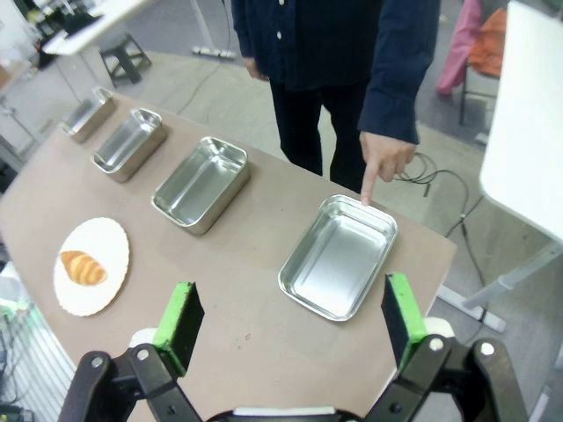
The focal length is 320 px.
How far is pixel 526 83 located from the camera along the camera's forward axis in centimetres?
64.5

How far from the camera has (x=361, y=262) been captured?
508 mm

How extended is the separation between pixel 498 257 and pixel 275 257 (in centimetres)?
130.6

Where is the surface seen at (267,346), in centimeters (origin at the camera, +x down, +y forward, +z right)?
(20.2, 46.7, -2.2)

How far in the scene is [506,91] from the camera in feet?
2.095

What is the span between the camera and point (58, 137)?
0.851 metres

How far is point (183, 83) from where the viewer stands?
2318 mm

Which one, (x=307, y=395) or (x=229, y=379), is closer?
(x=307, y=395)

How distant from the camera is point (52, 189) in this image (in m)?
0.738

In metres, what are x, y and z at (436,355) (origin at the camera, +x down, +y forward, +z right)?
(0.040, 0.078, 0.045)

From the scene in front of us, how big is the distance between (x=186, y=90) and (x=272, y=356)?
229.5 cm

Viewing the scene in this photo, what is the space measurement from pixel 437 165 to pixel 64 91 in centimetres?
360.4

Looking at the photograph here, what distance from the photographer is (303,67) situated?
2.303 ft

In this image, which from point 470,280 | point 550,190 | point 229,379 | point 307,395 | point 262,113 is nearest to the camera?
point 307,395

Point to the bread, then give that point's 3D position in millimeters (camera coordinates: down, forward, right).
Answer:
(84, 265), at (100, 556, -405)

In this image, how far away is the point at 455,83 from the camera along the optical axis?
5.469 ft

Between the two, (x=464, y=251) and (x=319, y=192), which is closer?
(x=319, y=192)

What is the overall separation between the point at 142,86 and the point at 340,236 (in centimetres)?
259.9
